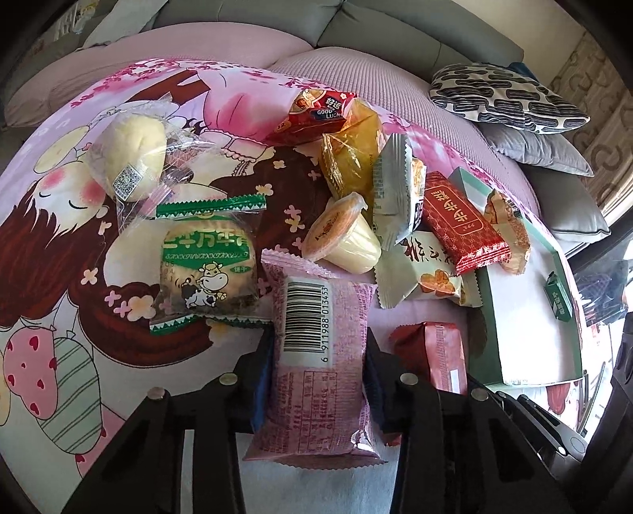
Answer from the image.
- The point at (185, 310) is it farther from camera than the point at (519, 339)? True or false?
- False
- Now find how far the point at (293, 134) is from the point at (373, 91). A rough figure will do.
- Approximately 280 millimetres
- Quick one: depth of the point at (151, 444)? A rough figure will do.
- Approximately 43 millimetres
